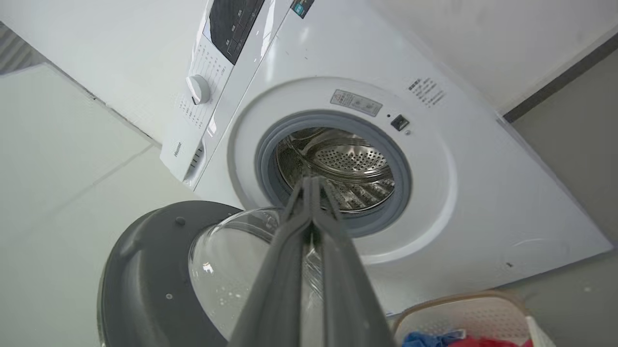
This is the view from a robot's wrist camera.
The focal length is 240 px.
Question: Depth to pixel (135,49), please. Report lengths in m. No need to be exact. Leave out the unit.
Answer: 1.14

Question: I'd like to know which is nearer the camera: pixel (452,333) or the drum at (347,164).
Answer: pixel (452,333)

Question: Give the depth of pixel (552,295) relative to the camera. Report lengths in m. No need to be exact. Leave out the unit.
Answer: 0.46

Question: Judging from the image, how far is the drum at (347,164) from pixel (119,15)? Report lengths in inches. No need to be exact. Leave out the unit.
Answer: 49

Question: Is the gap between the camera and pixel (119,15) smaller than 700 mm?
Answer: No

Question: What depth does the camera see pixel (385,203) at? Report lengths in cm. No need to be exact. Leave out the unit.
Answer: 54

